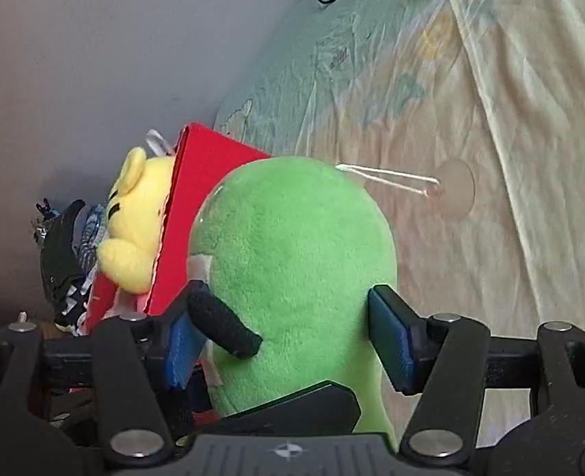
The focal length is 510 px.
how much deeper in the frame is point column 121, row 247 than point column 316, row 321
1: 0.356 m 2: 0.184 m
2
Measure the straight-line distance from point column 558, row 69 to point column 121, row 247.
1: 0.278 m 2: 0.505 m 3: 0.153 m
1
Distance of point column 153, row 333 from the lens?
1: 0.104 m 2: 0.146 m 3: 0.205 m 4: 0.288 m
1
